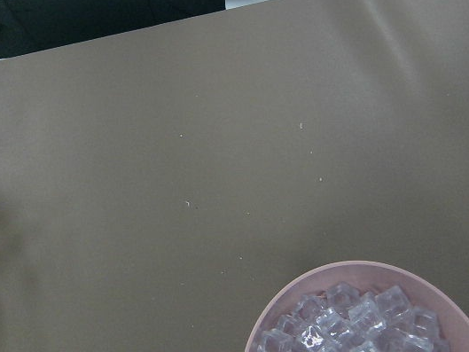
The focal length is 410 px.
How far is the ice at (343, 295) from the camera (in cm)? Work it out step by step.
Real size ≈ 2.5 cm
Endpoints: (334, 308), (350, 286)
Size in pixels = √((350 - 334)² + (308 - 286)²) = 27 px
Distance = focal length · real size / size in pixels = 410 · 2.5 / 27 = 38.0 cm
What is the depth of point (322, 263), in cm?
43.8
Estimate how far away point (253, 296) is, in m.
0.43
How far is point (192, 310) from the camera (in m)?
0.42
